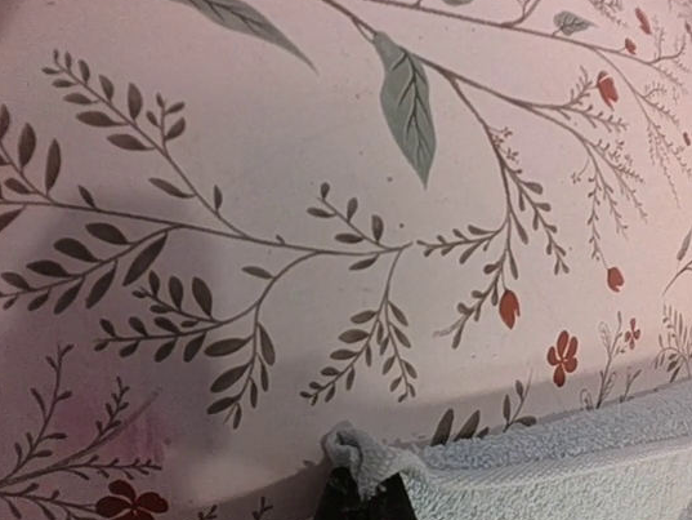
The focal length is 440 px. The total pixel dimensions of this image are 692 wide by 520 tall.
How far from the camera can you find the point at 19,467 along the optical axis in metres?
0.07

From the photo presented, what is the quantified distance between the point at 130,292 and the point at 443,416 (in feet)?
0.27

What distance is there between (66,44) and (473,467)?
139mm

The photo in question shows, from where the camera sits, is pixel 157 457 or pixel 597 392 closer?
pixel 157 457

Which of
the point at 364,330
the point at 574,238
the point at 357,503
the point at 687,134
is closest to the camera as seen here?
the point at 357,503

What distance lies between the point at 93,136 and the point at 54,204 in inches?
0.61

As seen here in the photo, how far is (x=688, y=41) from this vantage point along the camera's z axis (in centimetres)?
19.2

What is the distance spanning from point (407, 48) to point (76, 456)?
4.87 inches

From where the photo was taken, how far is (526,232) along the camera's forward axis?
0.12m

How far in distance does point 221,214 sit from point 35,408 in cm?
5.6

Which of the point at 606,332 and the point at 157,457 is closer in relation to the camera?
the point at 157,457

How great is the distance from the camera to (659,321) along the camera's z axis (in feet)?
0.51

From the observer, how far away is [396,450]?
0.09m

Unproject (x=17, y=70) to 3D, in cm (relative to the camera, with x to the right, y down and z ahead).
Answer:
(-6.9, -4.0, 6.9)

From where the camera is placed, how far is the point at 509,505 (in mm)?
106

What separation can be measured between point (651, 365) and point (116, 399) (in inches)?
7.53

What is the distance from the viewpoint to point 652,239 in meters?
0.15

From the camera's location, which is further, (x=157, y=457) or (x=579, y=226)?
(x=579, y=226)

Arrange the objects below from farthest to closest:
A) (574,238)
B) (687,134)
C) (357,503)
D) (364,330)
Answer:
(687,134)
(574,238)
(364,330)
(357,503)

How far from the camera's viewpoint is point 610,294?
138 millimetres

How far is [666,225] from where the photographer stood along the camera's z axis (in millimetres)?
159

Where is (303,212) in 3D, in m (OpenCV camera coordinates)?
(-0.009, -0.010, 0.094)

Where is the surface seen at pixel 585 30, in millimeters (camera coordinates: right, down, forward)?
(94, -92, 140)
